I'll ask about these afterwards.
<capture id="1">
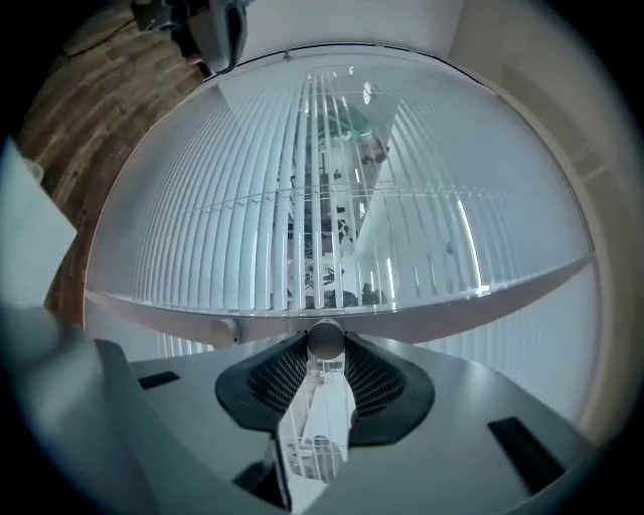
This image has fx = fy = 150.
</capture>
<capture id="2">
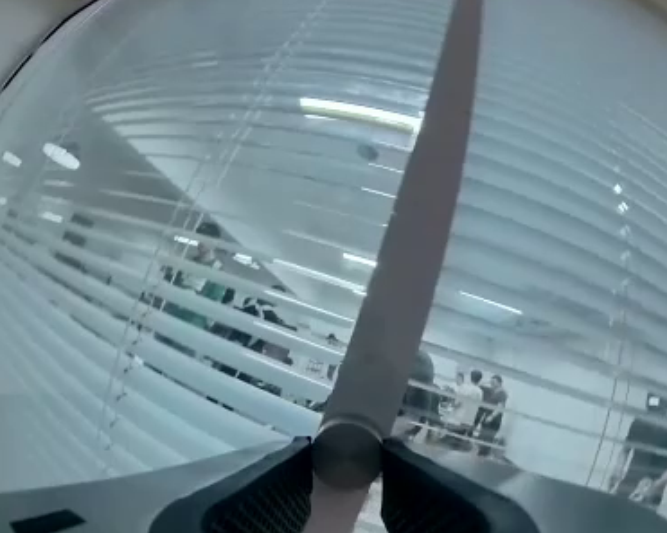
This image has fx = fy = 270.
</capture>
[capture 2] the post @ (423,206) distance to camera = 14 centimeters
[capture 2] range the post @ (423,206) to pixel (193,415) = 17 centimeters
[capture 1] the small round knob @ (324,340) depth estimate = 11 centimeters
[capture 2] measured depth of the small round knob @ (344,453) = 10 centimeters
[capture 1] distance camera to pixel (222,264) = 16 centimeters
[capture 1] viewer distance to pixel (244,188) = 19 centimeters
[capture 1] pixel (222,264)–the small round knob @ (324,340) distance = 14 centimeters
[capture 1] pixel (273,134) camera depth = 22 centimeters
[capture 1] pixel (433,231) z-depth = 15 centimeters
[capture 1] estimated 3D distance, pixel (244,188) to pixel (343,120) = 22 centimeters
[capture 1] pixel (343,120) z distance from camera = 22 centimeters
